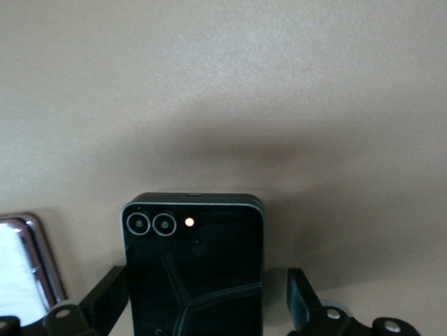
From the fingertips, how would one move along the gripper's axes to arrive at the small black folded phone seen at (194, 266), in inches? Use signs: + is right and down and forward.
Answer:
(0, -1, -1)
